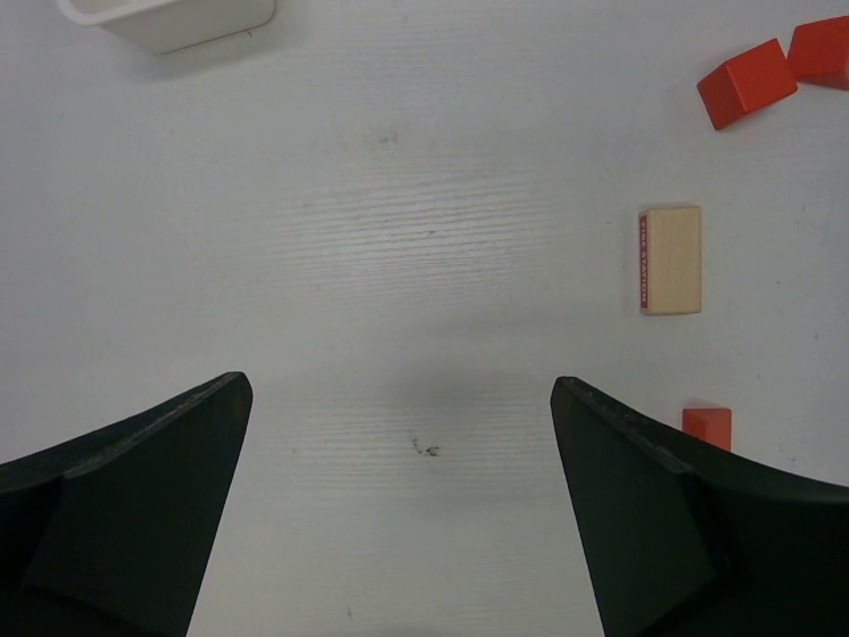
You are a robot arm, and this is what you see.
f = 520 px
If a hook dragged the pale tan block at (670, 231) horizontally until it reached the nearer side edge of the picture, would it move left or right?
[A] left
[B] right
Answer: B
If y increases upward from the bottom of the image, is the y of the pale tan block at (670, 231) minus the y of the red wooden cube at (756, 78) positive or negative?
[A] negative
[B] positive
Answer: A
